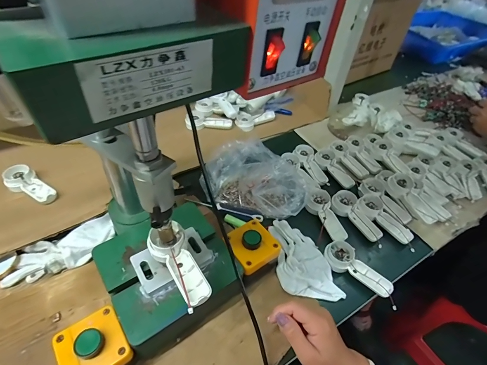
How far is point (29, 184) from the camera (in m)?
0.485
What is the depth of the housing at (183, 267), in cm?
32.8
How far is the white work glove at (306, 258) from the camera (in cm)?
46.2
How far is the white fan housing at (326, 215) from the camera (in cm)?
51.8
